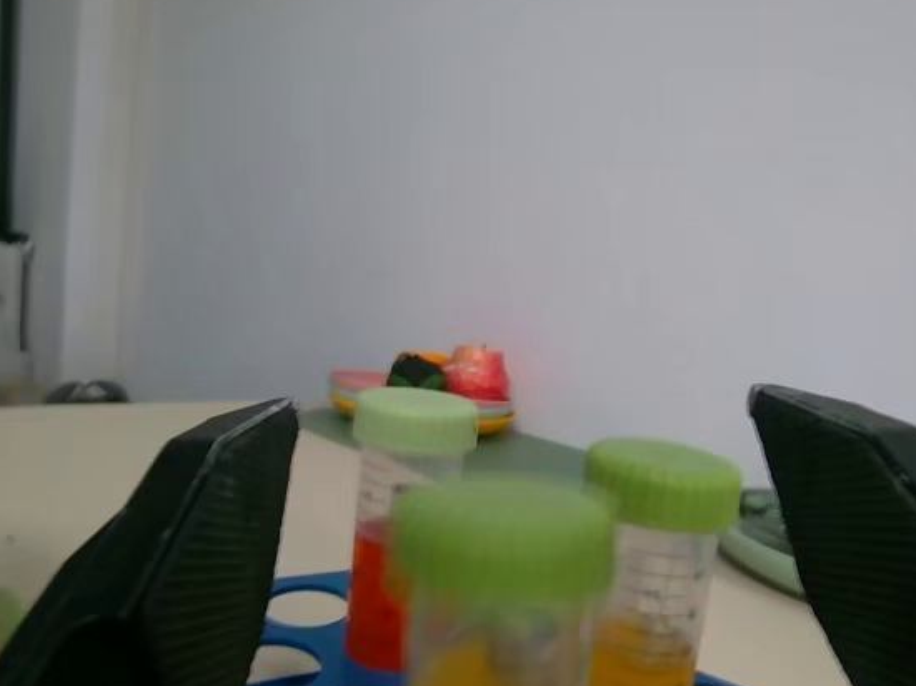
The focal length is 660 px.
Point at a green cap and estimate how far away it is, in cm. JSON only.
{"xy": [667, 487], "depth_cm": 12.9}
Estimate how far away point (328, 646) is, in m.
0.183
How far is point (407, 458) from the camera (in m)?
0.164
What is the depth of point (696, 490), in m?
0.130
